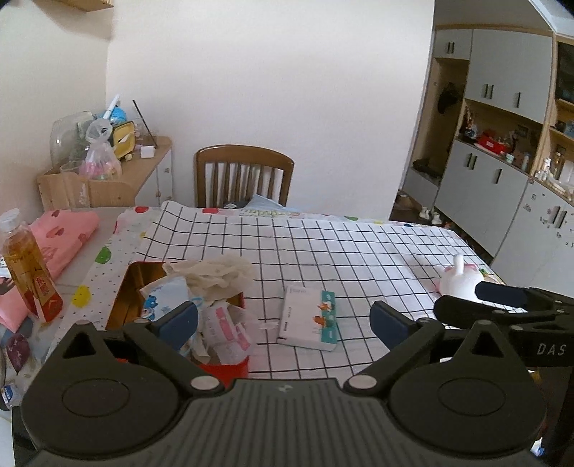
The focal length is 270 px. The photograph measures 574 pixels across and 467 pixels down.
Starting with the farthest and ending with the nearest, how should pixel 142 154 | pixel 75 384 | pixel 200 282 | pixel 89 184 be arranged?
pixel 142 154, pixel 89 184, pixel 200 282, pixel 75 384

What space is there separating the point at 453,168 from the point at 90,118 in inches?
113.92

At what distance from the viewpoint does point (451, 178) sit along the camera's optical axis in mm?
2331

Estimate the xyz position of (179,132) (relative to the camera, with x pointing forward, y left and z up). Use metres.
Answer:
(1.120, 0.487, 0.499)

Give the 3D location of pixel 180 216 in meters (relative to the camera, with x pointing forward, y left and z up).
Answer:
(0.602, 0.246, 0.055)

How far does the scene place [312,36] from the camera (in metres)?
0.978

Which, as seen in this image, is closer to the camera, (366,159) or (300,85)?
(300,85)

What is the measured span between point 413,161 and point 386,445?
350.1 cm

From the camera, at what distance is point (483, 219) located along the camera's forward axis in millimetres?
1959

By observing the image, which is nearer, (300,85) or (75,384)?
(75,384)

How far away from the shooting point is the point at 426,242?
27.21 inches

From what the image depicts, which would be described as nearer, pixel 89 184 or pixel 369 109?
pixel 89 184

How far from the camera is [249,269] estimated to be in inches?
14.71

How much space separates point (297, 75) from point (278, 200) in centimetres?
60.8

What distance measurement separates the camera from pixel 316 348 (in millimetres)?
363

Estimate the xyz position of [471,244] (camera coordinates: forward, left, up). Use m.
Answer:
(2.169, -1.837, -0.046)

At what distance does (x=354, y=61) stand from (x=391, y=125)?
0.405 meters

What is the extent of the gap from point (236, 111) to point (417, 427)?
1277mm

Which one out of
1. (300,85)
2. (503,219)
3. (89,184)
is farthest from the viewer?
(503,219)

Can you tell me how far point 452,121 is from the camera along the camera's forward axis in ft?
7.985

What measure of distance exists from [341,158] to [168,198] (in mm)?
885

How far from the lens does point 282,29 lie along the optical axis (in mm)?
944

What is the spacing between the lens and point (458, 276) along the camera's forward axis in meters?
0.446
